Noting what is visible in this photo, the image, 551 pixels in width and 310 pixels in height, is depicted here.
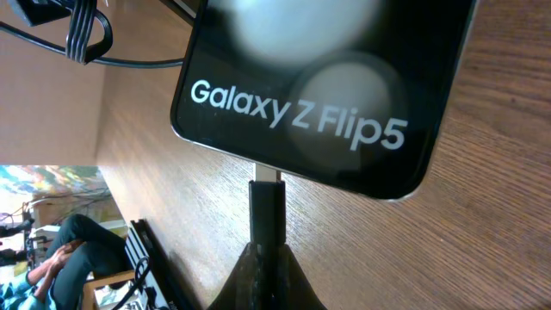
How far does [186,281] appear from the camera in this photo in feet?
1.20

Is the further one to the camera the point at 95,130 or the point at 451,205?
the point at 95,130

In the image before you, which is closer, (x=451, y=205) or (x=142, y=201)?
(x=451, y=205)

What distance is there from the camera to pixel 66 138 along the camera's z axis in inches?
26.78

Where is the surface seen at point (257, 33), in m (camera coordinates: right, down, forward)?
(-0.004, -0.033, 0.076)

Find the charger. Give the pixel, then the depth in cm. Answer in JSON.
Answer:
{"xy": [268, 207], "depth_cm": 9.7}

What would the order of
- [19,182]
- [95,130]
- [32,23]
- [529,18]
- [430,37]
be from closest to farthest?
[430,37] < [529,18] < [32,23] < [95,130] < [19,182]

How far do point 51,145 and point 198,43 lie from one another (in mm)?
783

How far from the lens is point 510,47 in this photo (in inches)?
5.29

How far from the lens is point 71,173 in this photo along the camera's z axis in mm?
2199

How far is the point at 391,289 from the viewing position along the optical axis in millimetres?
175

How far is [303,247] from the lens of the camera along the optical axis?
226 millimetres

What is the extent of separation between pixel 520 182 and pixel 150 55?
1.576ft

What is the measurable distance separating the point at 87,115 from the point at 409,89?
786 millimetres

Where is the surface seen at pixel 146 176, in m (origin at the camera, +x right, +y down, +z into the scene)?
(-0.209, 0.037, 0.461)

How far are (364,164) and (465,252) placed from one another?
0.13m

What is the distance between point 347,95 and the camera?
6.7 cm

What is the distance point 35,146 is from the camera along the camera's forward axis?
0.66m
